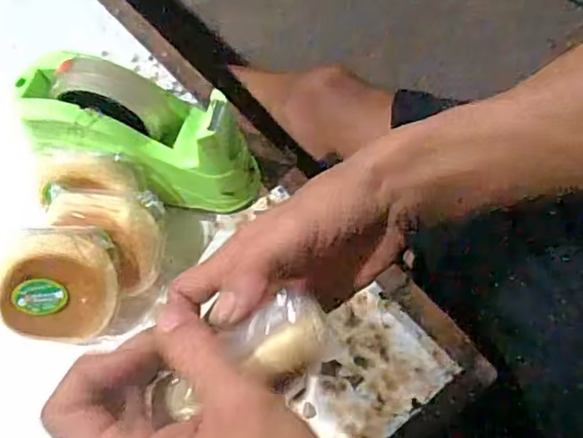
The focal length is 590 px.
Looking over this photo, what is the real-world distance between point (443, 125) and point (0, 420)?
0.377 meters

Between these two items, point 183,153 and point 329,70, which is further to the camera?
point 329,70

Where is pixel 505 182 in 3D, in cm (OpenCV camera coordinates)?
(11.2, -1.9, 32.0)

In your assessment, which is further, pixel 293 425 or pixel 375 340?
pixel 375 340

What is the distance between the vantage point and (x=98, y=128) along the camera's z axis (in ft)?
1.463

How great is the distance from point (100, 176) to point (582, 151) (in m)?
0.330

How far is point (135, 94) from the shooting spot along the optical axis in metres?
0.449

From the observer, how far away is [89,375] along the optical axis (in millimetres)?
234

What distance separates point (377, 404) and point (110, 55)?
1.396 feet

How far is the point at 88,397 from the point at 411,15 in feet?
3.349

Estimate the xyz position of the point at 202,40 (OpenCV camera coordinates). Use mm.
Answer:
(-144, -288, 938)

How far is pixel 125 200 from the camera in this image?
17.63 inches

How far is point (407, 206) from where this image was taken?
31.2 centimetres

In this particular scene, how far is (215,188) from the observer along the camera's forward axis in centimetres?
48.8

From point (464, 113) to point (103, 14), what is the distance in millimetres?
438

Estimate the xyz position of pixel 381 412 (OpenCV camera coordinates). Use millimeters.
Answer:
(66, 142, 456)

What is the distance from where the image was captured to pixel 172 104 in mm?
473

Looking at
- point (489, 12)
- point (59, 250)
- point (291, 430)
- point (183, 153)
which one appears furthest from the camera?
point (489, 12)

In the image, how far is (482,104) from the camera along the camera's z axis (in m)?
0.332

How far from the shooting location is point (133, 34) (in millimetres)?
597

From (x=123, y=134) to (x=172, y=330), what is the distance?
0.815 ft

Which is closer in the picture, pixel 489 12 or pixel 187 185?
pixel 187 185

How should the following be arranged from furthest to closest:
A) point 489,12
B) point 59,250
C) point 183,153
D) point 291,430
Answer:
point 489,12 > point 183,153 > point 59,250 > point 291,430
